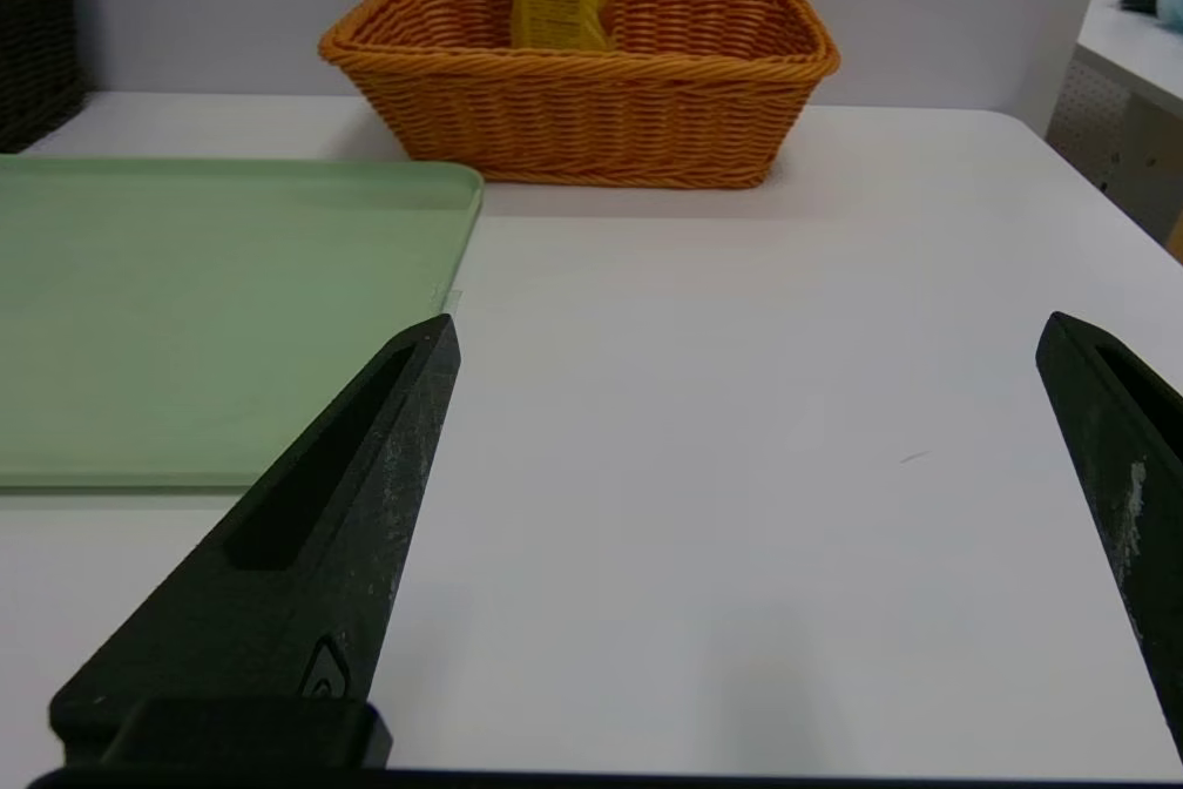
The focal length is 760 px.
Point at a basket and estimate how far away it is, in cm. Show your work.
Pixel: (666, 112)
Edges: (351, 78), (814, 88)
Apparent size = √((814 - 351)² + (88 - 78)²) = 463 px
True size ≈ 25.3 cm
Distance = focal length × true size / apparent size = 760 × 25.3 / 463 = 41.5 cm
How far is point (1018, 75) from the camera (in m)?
0.62
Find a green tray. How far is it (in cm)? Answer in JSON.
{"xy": [164, 297], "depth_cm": 36.3}
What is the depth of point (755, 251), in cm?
42.3
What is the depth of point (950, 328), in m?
0.37
